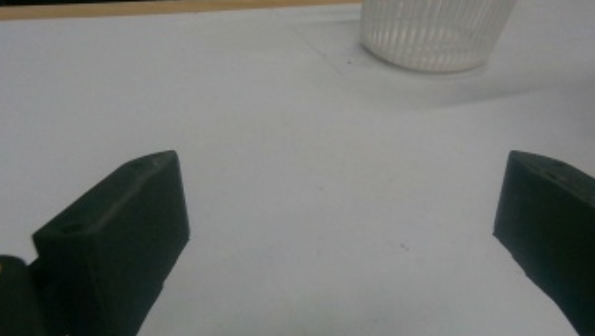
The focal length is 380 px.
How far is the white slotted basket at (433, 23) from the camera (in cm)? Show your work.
Real span ≈ 12.1 cm
Edge pixels: (361, 28), (502, 28)
Span in pixels = 502 − 361 = 141 px
Depth = focal length × real span ÷ span in pixels = 380 × 12.1 ÷ 141 = 32.6 cm
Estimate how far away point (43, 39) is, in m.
0.299
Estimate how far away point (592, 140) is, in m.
0.284
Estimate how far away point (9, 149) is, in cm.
20.7
